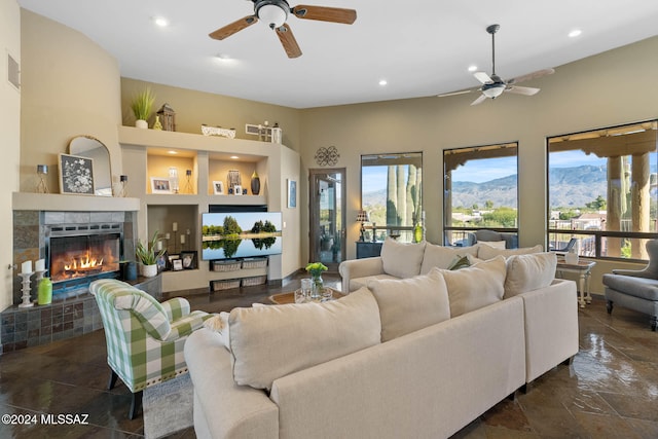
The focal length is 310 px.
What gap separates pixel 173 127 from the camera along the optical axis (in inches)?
207

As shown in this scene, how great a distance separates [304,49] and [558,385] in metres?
4.66

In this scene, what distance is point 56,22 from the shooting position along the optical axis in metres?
3.75

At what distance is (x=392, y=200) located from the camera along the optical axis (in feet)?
22.0

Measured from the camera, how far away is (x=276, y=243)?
229 inches

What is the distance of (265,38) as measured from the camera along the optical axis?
4113mm

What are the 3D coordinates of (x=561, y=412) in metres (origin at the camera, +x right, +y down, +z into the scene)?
(1.55, 1.29, 2.08)

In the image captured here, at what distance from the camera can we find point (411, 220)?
658 centimetres

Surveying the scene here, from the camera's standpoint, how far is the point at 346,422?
1.31 metres

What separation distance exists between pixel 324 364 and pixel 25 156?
4291mm

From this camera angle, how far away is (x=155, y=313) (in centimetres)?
212

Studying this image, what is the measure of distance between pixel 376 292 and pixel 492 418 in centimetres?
129

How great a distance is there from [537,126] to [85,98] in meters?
6.91

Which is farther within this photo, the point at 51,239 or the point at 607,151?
the point at 607,151

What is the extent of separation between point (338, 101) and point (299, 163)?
1565 mm

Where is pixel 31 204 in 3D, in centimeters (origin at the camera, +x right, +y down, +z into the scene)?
(-322, -17, 336)

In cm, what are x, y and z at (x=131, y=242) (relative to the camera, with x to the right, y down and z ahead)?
(-293, 33, 461)

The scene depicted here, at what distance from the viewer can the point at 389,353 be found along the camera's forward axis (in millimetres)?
1459

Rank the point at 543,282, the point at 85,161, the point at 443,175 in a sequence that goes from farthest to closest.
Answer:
the point at 443,175 > the point at 85,161 > the point at 543,282

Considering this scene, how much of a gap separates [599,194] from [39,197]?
770 centimetres

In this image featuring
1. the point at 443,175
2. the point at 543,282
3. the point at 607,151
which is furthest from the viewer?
the point at 443,175

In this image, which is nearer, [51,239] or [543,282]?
[543,282]
